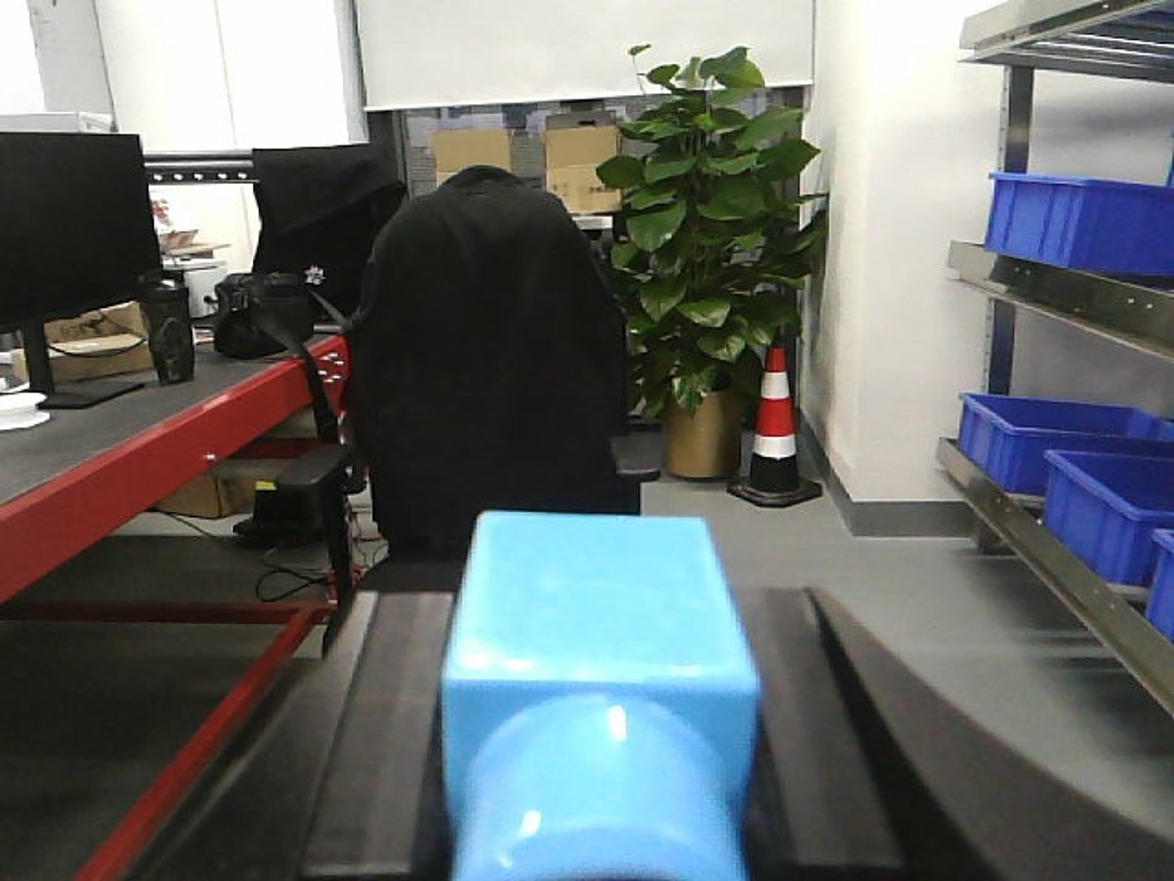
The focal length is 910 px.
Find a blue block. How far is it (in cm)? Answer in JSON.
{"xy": [600, 680], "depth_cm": 7.7}
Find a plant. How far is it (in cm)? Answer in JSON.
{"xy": [716, 256], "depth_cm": 287.2}
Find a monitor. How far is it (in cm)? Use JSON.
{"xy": [79, 246], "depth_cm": 162.4}
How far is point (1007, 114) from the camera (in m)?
2.247
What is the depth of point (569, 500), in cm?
178.7
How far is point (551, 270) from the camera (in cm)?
176.5
